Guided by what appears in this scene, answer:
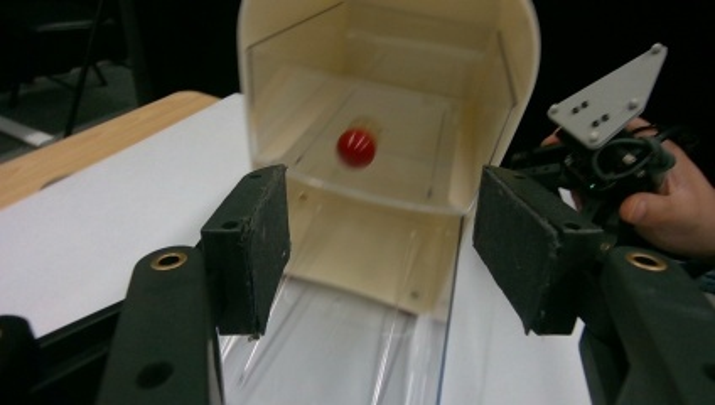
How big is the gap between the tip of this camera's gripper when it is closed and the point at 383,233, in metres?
0.211

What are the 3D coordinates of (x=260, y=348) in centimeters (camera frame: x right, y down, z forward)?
(-6.1, 9.1, 22.9)

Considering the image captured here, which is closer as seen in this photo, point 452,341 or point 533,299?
point 533,299

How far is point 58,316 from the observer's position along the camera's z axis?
22.8 centimetres

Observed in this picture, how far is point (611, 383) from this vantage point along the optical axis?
64 mm

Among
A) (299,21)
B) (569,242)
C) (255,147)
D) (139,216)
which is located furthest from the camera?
(139,216)

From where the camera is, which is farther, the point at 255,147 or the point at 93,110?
the point at 93,110

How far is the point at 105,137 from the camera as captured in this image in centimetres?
43.3

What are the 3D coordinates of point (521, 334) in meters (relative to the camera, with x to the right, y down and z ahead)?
(0.119, 0.096, 0.265)

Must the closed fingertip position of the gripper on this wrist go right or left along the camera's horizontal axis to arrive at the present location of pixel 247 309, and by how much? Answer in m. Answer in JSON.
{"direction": "left", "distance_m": 0.034}

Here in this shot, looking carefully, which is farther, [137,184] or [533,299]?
[137,184]

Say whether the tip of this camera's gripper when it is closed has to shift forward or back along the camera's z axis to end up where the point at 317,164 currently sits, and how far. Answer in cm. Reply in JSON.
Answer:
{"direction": "forward", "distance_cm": 10.8}

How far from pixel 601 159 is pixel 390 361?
0.204 metres

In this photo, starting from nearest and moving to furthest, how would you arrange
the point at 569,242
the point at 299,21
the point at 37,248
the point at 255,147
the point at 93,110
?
the point at 569,242 < the point at 255,147 < the point at 299,21 < the point at 37,248 < the point at 93,110

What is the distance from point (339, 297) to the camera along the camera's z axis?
26.7cm

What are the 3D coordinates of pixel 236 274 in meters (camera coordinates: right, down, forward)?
(-0.026, 0.015, 0.078)

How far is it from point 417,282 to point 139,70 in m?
1.347

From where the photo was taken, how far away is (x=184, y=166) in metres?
0.371

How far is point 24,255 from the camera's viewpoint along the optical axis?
26.2cm

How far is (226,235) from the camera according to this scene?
0.248ft

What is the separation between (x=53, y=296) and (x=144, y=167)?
0.156 m

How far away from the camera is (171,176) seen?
0.355 metres

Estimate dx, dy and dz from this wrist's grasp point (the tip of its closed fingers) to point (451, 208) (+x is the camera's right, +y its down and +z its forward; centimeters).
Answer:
(3.9, 0.1, 8.2)

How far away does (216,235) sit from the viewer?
0.076 m

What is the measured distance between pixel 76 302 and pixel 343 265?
0.179 metres

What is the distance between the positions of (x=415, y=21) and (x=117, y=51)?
2.485 meters

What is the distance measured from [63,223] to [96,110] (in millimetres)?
2031
